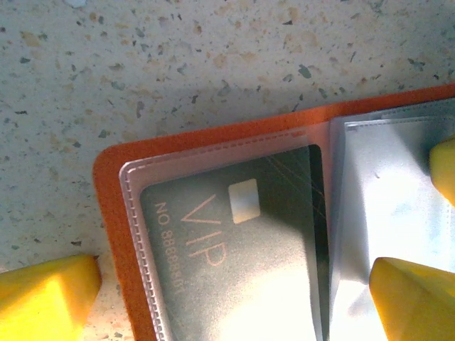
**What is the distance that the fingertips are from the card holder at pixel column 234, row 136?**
Measured from the fingertips, the card holder at pixel column 234, row 136 is 4.7 cm away.

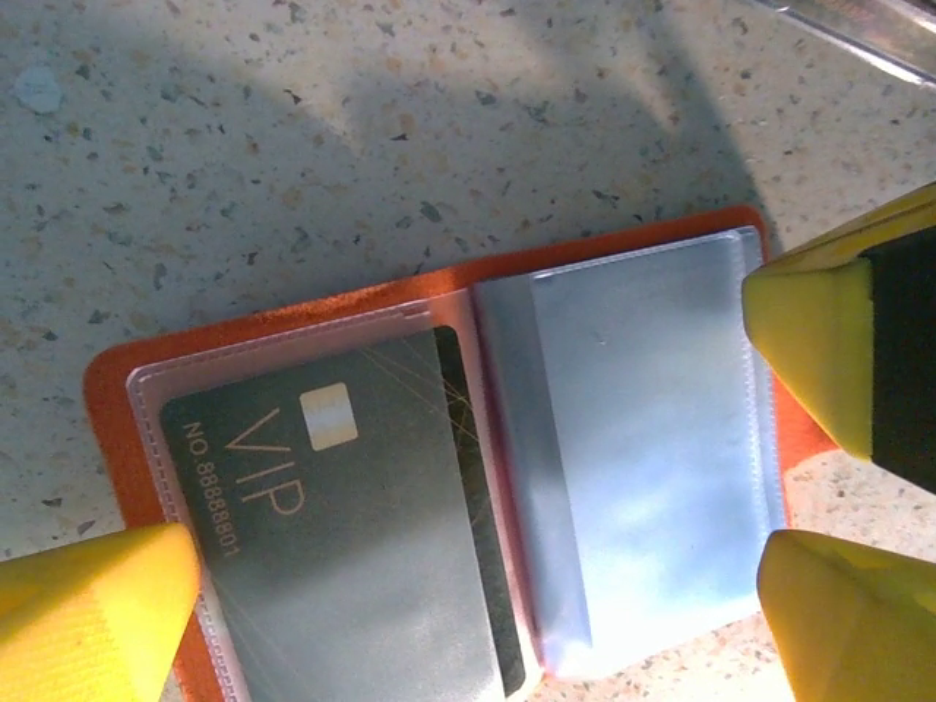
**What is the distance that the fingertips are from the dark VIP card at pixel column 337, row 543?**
Measured from the fingertips, the dark VIP card at pixel column 337, row 543 is 2.9 cm away.

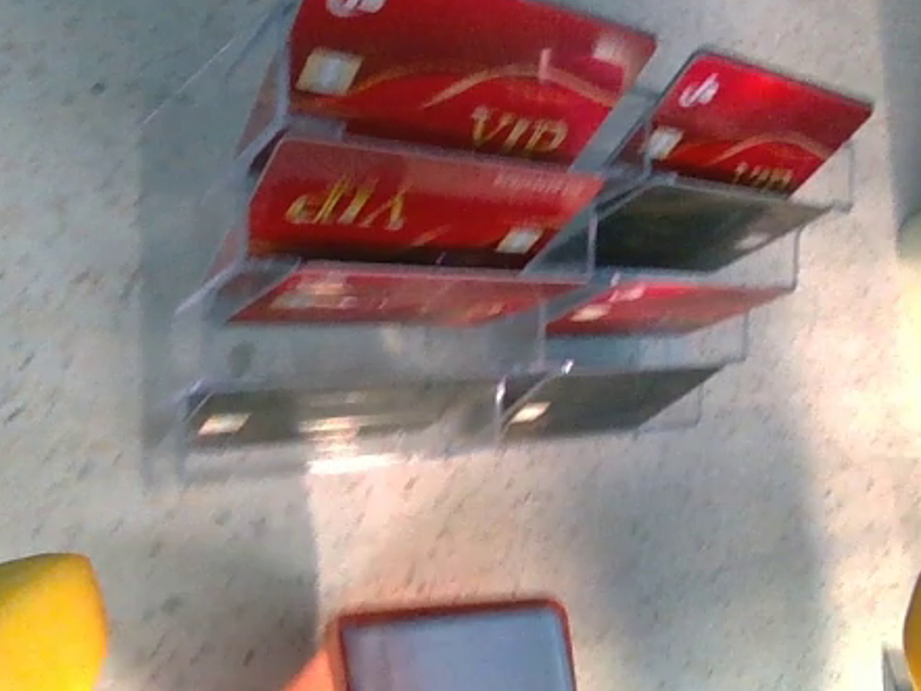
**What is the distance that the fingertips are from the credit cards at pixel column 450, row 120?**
Measured from the fingertips, the credit cards at pixel column 450, row 120 is 11.9 cm away.

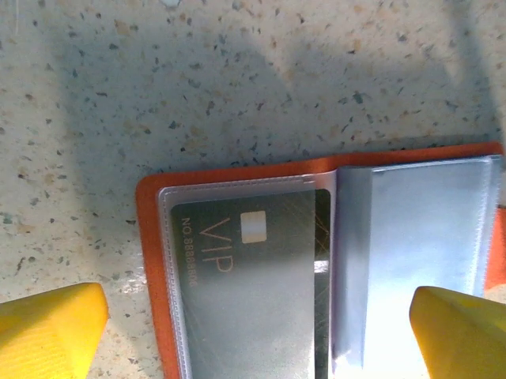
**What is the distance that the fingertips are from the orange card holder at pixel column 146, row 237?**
Measured from the fingertips, the orange card holder at pixel column 146, row 237 is 4.5 cm away.

